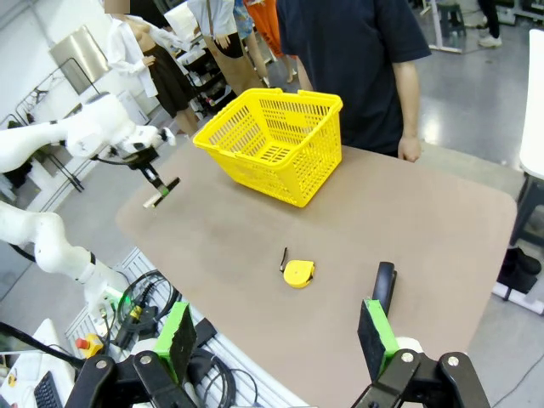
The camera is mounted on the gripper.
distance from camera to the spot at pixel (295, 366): 20.8 inches.
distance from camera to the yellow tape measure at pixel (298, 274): 24.8 inches.
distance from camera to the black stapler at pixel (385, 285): 20.2 inches.
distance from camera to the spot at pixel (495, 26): 90.9 inches.
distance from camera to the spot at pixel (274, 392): 25.2 inches.
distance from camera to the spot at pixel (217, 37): 75.1 inches.
